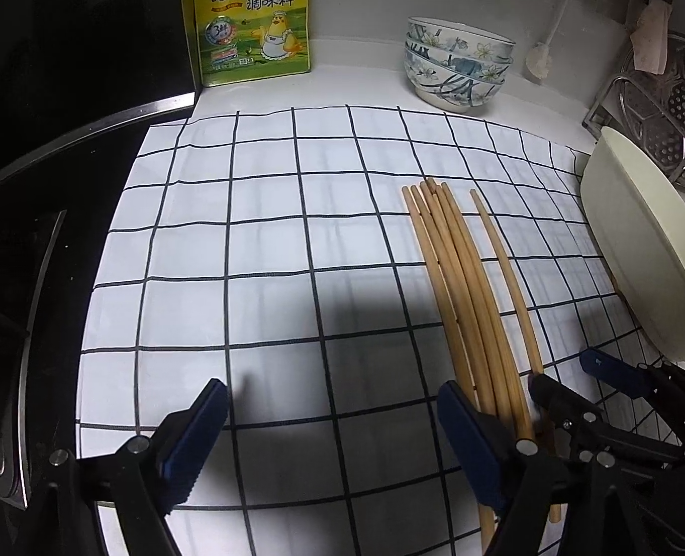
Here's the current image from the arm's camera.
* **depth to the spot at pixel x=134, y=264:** 14.6 centimeters
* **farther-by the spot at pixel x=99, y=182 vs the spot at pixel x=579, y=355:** 3.2 centimeters
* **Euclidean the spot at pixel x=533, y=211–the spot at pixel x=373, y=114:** 16.0 centimeters
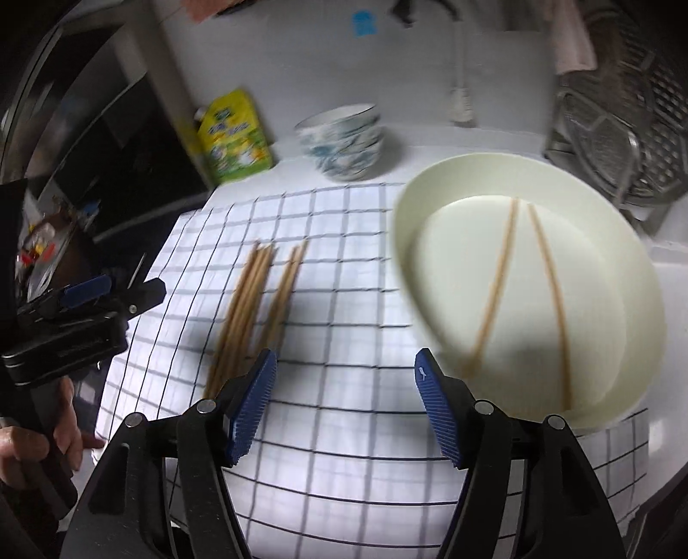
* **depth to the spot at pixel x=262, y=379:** 9.7 centimeters
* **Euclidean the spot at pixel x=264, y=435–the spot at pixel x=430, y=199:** 28.0 centimeters
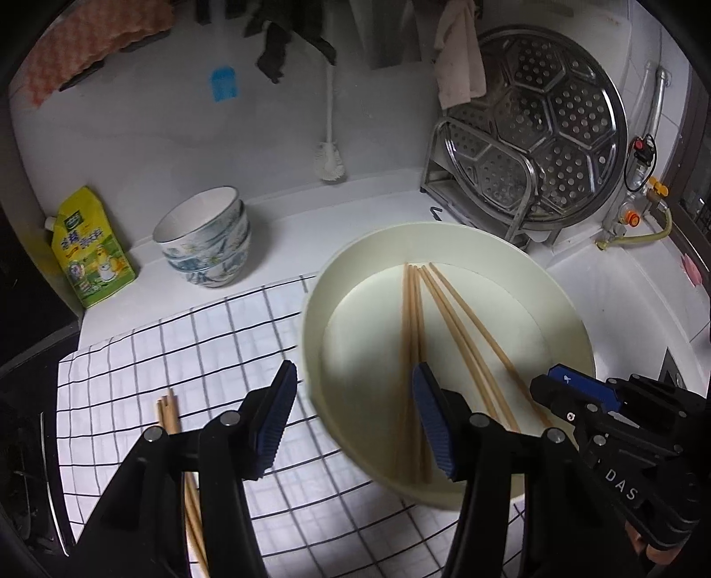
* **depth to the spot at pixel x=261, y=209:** 39.3 centimeters
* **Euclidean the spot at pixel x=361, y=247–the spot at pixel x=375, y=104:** 25.3 centimeters
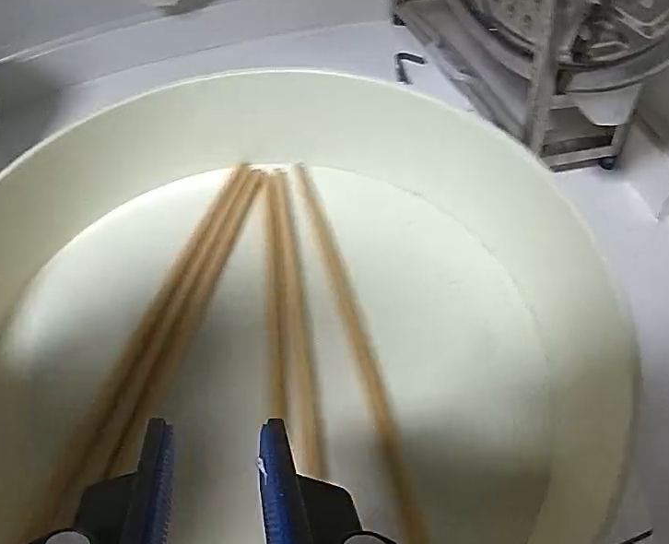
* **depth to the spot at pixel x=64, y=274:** 26.8 centimeters
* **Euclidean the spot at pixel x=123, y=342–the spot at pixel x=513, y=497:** 18.1 centimeters
